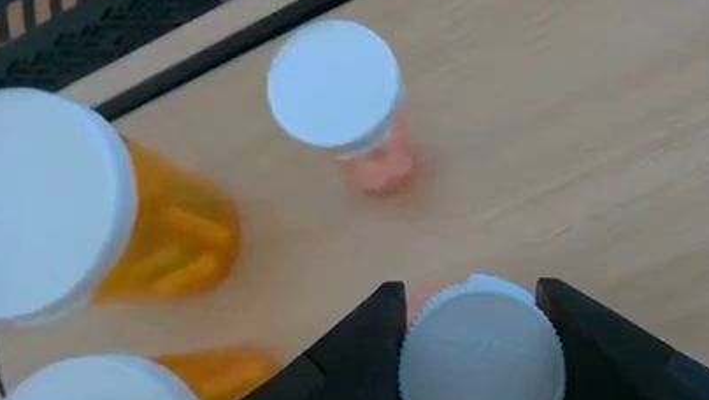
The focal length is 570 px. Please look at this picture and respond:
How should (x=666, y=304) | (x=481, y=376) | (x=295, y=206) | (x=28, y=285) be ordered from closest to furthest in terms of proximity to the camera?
(x=481, y=376), (x=28, y=285), (x=666, y=304), (x=295, y=206)

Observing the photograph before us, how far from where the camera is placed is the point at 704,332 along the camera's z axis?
0.472ft

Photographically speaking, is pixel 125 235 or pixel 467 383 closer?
pixel 467 383

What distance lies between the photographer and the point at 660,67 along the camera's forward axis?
6.17 inches

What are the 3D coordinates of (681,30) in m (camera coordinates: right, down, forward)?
(0.096, -0.050, 0.157)

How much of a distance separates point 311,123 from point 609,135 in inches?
3.69

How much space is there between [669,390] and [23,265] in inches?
4.22

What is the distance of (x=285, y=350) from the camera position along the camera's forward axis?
0.549 ft

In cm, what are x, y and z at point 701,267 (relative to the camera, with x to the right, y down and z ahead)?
(9.6, 1.9, 14.6)

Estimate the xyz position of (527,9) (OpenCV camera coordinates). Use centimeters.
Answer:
(5.2, -5.8, 16.8)

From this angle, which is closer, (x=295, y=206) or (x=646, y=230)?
(x=646, y=230)

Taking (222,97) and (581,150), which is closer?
(581,150)

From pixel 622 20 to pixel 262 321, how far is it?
139 mm

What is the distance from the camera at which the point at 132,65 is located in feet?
0.710

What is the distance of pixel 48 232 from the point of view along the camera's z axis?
0.109 metres

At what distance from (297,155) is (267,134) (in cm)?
1.2

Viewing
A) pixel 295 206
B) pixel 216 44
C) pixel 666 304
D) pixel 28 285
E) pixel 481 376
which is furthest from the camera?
pixel 216 44

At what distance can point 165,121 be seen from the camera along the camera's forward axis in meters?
0.184

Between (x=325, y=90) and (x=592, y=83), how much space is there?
0.297ft

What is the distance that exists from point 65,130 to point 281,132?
7.4 cm

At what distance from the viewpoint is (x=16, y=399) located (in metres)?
0.106

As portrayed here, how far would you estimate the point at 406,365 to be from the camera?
0.270ft

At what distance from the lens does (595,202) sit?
0.155 metres
